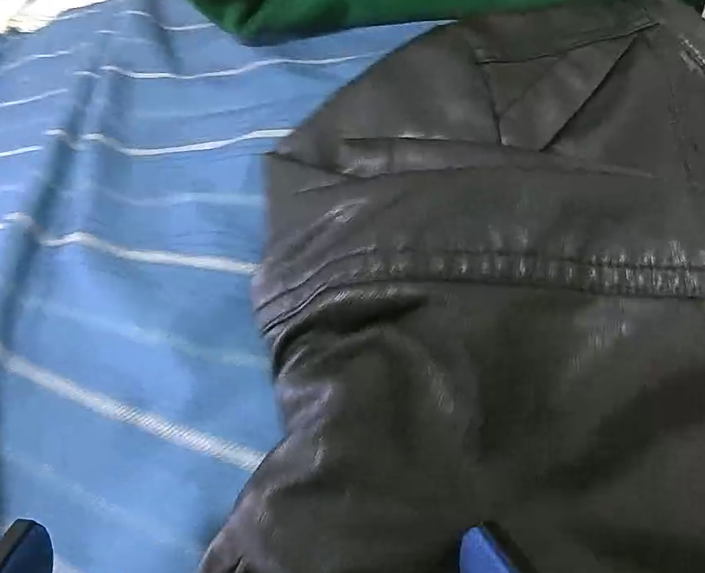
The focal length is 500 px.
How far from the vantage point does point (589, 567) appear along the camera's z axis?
10.4cm

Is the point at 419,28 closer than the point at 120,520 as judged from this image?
No

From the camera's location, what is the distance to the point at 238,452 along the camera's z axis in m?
0.153

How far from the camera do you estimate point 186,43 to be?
1.014ft

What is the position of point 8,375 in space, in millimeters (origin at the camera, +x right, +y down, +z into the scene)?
(-162, 37, 195)

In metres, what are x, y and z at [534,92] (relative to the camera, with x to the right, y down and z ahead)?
(0.079, -0.084, 0.194)

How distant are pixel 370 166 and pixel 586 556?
15.0cm

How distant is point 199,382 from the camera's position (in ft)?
0.556

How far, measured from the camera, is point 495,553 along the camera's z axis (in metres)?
0.090

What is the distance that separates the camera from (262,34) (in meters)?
0.275

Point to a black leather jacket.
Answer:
[573,330]

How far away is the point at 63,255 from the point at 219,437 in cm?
14.1

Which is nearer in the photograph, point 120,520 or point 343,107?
point 120,520

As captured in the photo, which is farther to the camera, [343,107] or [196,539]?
[343,107]

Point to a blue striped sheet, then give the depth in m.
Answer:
[55, 280], 0.218 m

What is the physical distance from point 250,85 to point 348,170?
0.351 ft

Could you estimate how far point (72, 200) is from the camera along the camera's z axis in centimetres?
24.7

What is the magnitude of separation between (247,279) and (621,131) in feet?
0.533

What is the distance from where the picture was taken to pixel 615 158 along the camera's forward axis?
0.563ft
